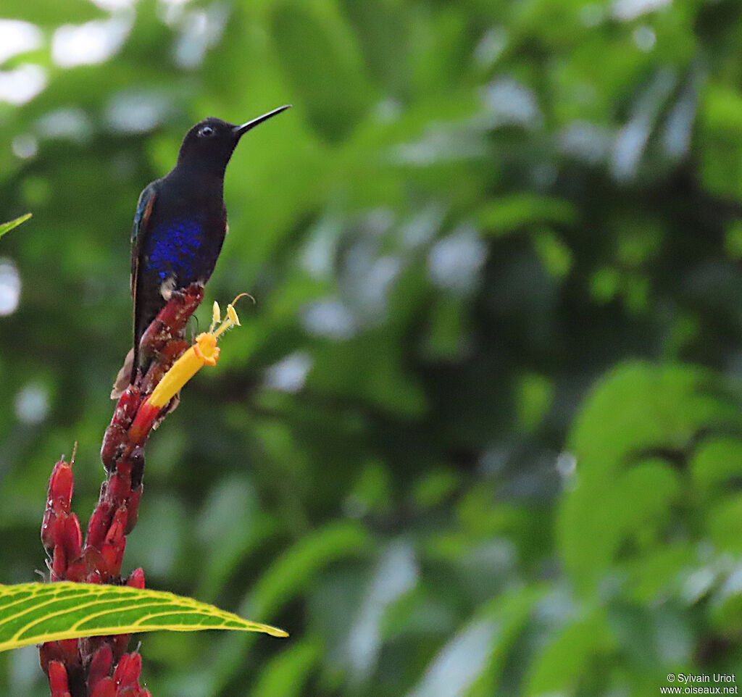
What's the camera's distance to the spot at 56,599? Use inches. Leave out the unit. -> 16.1
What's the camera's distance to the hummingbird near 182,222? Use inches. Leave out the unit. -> 20.5
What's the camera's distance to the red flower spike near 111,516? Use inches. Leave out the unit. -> 18.0
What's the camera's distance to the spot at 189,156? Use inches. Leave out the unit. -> 20.6
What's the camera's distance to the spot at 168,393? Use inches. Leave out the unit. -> 18.3
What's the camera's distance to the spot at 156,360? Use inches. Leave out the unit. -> 18.8
